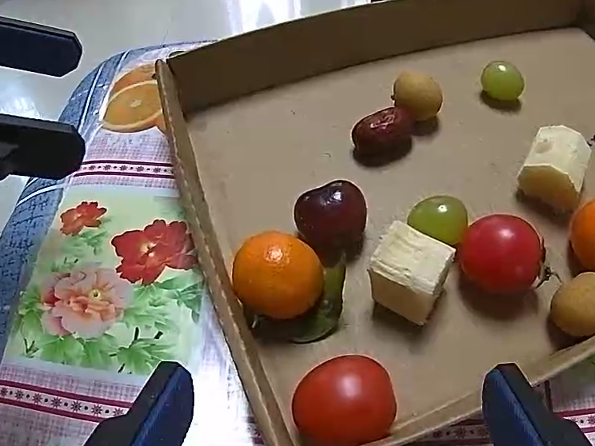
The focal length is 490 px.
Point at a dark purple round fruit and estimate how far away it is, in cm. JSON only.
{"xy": [329, 214], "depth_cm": 19.5}
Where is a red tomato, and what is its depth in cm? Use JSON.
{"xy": [342, 402], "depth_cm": 15.0}
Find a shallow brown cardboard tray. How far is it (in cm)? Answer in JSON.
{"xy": [262, 109], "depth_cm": 25.9}
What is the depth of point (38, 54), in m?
0.153
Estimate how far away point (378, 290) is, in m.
0.184
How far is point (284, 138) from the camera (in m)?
0.247
